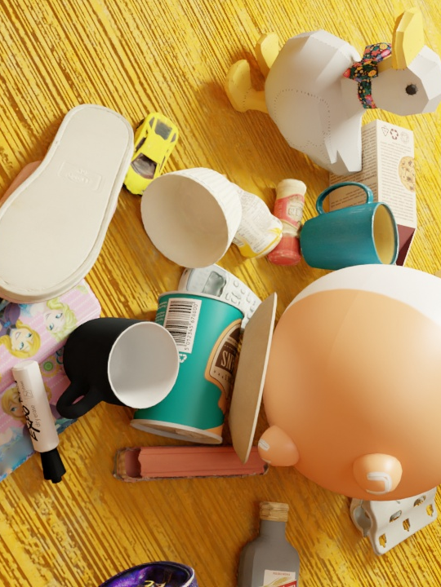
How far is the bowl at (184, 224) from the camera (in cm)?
85.5
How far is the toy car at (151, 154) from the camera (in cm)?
87.3
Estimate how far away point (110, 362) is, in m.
0.700
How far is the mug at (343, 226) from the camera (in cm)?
93.5
